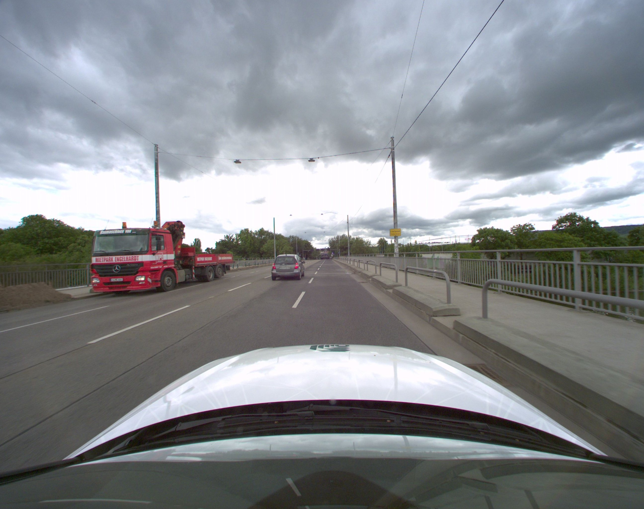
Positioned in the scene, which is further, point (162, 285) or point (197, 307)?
point (162, 285)

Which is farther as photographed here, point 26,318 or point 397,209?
point 397,209

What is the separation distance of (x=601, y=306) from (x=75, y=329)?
10662 millimetres

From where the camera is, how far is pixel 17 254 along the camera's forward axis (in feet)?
232

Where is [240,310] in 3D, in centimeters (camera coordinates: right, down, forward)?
(-234, 154, 657)

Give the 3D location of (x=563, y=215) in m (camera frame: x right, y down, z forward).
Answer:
(72.48, -11.25, 73.70)

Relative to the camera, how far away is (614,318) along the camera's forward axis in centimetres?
434

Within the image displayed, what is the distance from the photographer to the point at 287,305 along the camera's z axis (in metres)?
7.16

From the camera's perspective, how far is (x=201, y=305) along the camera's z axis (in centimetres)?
736

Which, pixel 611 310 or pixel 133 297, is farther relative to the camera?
pixel 133 297

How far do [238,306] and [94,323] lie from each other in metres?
3.20

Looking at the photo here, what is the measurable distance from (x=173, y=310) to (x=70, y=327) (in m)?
1.97

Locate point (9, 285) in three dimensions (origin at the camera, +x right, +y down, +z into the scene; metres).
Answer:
(-13.38, 1.36, 10.16)

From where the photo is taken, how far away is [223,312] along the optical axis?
6.33 metres

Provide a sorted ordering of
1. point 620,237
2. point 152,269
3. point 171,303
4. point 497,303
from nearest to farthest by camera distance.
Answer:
point 497,303 → point 171,303 → point 152,269 → point 620,237

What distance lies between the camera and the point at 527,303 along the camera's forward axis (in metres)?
5.86

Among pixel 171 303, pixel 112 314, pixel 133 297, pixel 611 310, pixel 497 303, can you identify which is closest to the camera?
pixel 611 310

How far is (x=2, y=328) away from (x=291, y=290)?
764cm

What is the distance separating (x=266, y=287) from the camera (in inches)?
433

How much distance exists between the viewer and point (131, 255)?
10142 millimetres

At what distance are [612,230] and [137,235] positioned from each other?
337 ft

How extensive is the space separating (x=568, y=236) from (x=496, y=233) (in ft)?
49.7

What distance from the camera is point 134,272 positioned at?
10.1 meters
